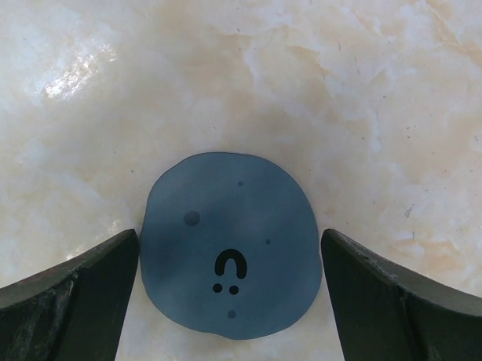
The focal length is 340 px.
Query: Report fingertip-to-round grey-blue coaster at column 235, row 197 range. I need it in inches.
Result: 0.7
